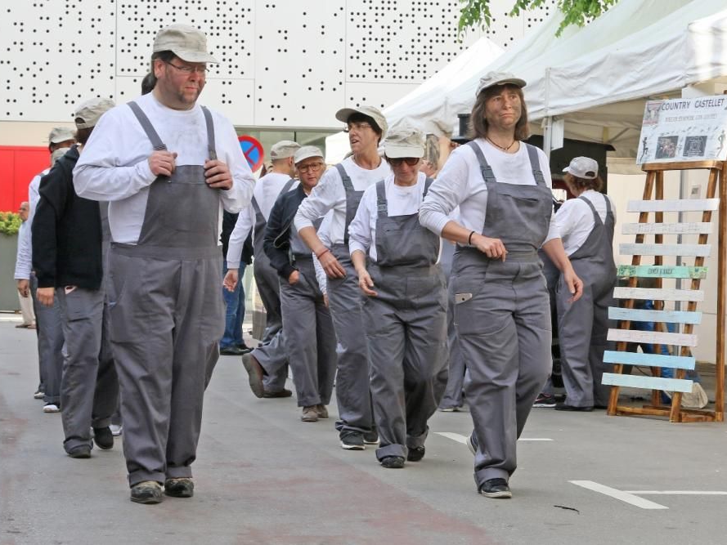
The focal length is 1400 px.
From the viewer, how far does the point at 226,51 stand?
30.6 m

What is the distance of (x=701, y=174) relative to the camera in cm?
1135

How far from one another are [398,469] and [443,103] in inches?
252

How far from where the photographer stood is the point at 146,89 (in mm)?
6516

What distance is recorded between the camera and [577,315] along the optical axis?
10795 millimetres

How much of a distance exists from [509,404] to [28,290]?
466 centimetres

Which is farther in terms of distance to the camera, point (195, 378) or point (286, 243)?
point (286, 243)

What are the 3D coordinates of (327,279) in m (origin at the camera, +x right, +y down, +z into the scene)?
(-0.22, 0.04, 8.41)

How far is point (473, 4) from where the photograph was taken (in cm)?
1600

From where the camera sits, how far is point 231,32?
30.5 m

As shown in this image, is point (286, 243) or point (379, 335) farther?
point (286, 243)

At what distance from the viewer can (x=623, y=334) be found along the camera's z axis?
33.9 feet

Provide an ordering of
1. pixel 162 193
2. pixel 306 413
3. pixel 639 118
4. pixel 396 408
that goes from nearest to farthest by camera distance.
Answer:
pixel 162 193
pixel 396 408
pixel 306 413
pixel 639 118

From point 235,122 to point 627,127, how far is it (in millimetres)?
18092

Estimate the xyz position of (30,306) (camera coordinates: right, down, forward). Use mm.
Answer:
(-4682, 472, 19717)

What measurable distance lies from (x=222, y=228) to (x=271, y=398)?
3.16 meters

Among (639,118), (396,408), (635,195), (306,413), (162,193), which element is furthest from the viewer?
(635,195)

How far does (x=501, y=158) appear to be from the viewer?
6.56 meters

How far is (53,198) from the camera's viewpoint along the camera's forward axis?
7.58m

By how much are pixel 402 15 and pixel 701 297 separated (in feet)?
72.6

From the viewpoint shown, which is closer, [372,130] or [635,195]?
[372,130]

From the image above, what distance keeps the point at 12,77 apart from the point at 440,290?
2460 centimetres

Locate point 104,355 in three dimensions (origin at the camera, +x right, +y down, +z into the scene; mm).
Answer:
(-1410, 454, 7624)
